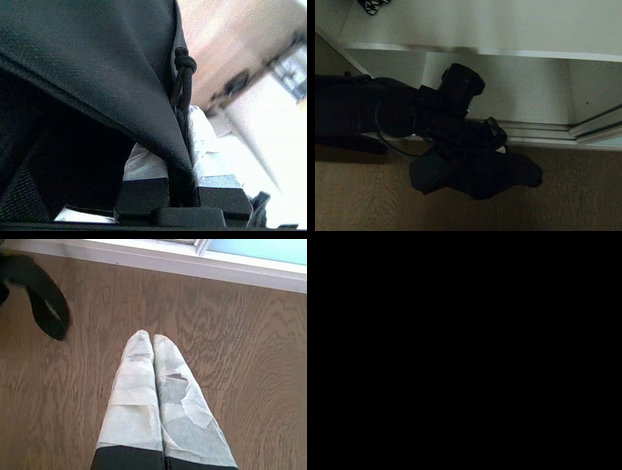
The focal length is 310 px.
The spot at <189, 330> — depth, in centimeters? 59.7 cm
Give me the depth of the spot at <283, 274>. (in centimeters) 57.4 cm
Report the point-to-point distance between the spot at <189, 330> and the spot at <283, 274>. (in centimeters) 18.8 cm
